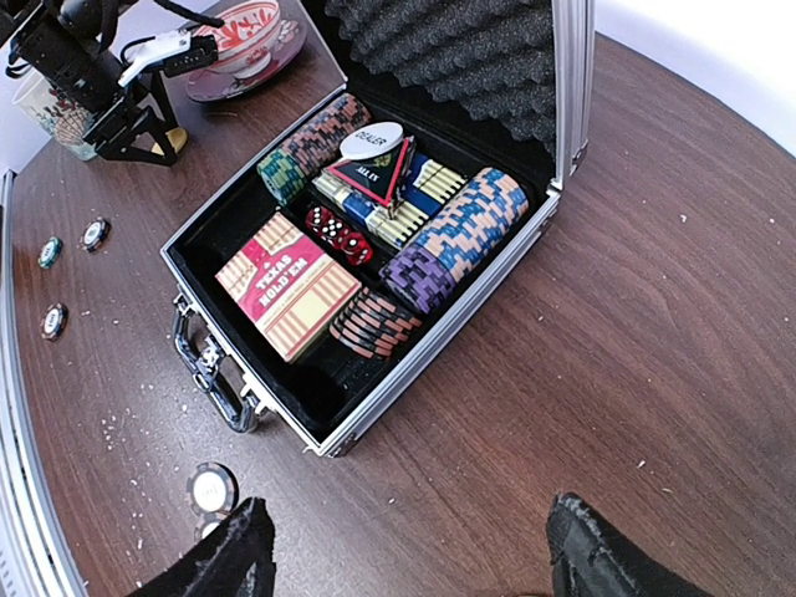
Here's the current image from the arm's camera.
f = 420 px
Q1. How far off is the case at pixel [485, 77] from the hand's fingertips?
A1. about 22.3 cm

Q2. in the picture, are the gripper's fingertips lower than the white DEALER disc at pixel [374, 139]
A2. yes

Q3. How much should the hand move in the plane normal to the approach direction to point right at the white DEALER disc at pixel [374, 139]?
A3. left: 2.3 cm; up: 7.4 cm

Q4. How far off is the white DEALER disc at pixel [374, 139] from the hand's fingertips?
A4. about 25.0 cm

